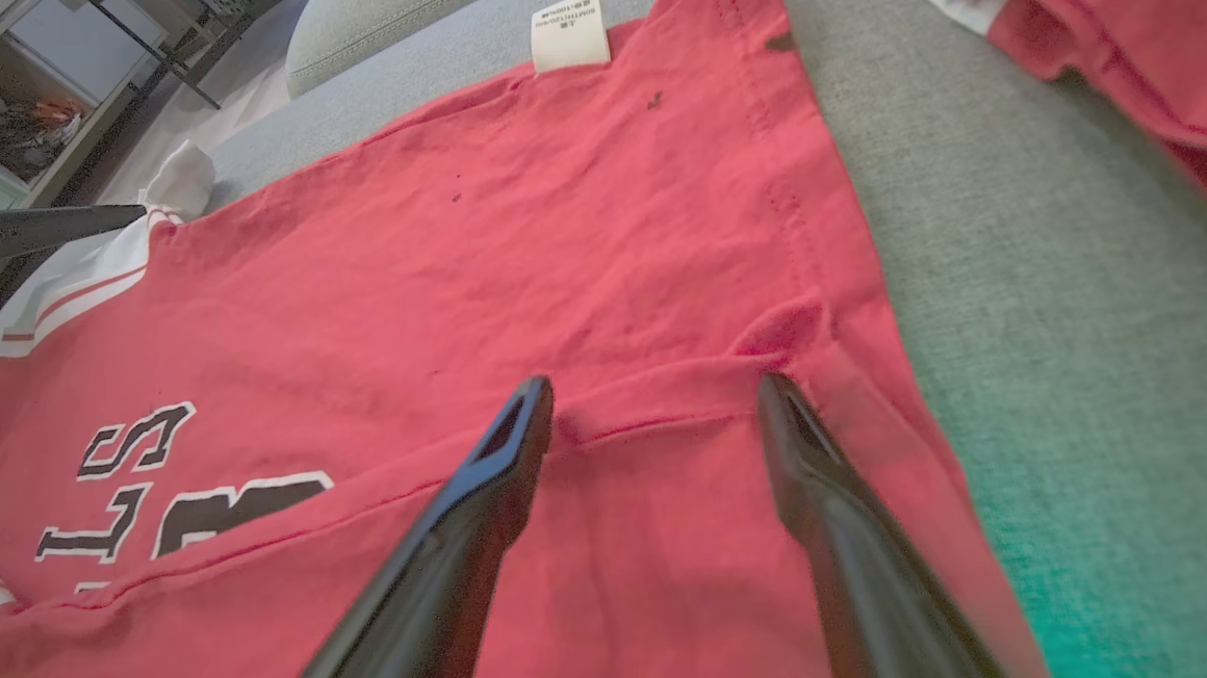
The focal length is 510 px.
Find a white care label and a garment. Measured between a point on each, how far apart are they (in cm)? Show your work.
White care label: pixel (568, 36), depth ≈ 17.3 cm
Garment: pixel (591, 229), depth ≈ 13.9 cm
Gap across the image ≈ 7.4 cm
Depth gap = 17.3 - 13.9 = 3.4 cm
Distance = √(gap across the image² + depth gap²) = √(7.4² + 3.4²) = 8.1 cm
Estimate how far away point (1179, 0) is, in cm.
8.3
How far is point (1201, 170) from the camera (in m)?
0.083
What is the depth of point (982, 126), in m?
0.115
